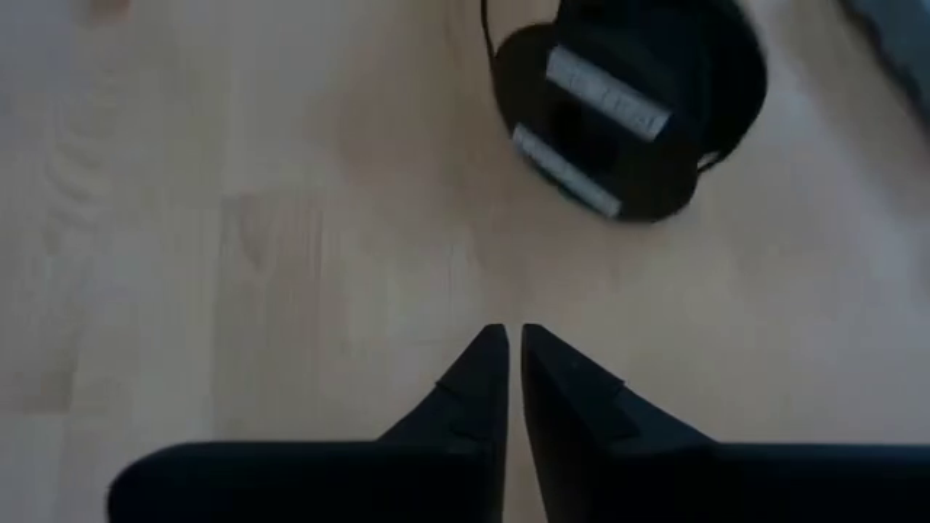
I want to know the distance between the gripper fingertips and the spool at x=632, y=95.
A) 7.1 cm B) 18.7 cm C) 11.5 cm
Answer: A) 7.1 cm
